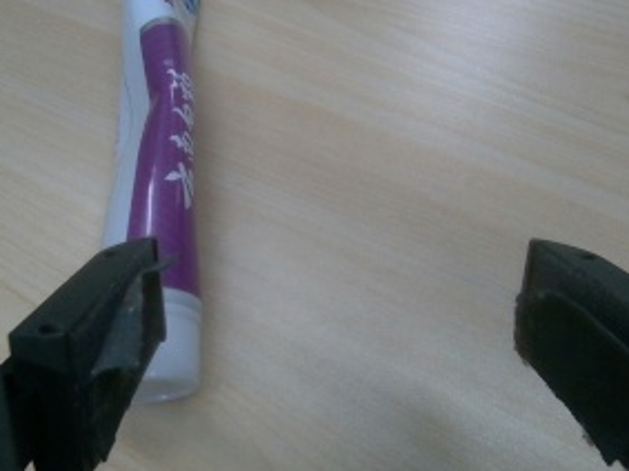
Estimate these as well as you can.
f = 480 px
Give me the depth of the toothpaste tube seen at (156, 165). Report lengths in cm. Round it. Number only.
14

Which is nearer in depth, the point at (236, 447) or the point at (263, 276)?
point at (236, 447)

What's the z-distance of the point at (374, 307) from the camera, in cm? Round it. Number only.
15

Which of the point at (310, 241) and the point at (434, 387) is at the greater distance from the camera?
point at (310, 241)

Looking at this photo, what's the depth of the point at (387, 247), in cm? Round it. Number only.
17

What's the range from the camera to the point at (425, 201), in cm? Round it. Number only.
18

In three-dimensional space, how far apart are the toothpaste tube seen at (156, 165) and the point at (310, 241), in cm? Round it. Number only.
6

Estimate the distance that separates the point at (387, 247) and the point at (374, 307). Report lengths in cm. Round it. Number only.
2

